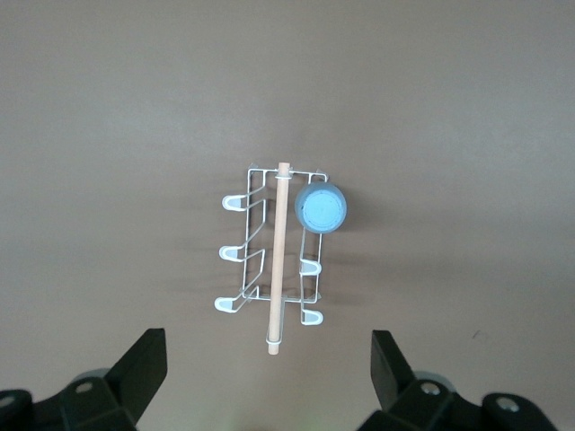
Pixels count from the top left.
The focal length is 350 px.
Estimate the distance between the camera and the spot at 257,112.
Answer: Its depth is about 58.1 centimetres.
Checking: how far is the spot at 155,275 from the spot at 170,66?
Answer: About 36.2 centimetres, straight-line.
What's the as-the-crow-flies distance from the spot at 408,331 to the spot at 4,281?
Answer: They're about 75.2 centimetres apart.
Can you measure the spot at 401,391 to the spot at 257,112?
Answer: I get 53.1 centimetres.
What's the additional depth of the spot at 4,281 compared with the spot at 401,391?
Answer: The gap is 52.8 centimetres.
What is the depth value of the spot at 170,66?
Answer: Approximately 57.5 centimetres.
How far is the spot at 155,275 from me, looking through this camera?
Answer: About 63.1 centimetres from the camera.
What is the depth value of the spot at 408,331?
Answer: Around 63.1 centimetres.
